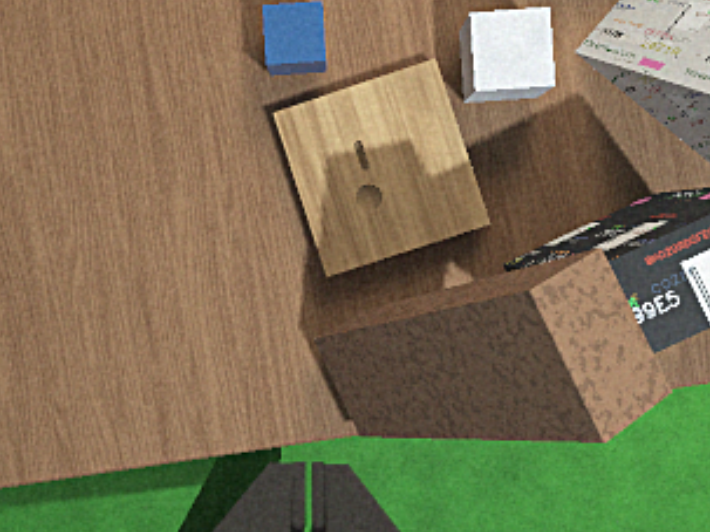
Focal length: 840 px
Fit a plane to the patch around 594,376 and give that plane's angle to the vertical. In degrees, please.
60

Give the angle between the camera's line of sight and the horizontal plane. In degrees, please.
87

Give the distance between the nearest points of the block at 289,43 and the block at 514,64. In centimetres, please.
8.6

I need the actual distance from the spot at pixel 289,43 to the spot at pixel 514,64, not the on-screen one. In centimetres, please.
13.3

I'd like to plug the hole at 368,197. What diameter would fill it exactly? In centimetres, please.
1.6

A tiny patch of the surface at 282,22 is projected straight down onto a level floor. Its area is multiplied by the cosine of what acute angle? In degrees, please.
0

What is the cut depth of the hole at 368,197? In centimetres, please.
0.6

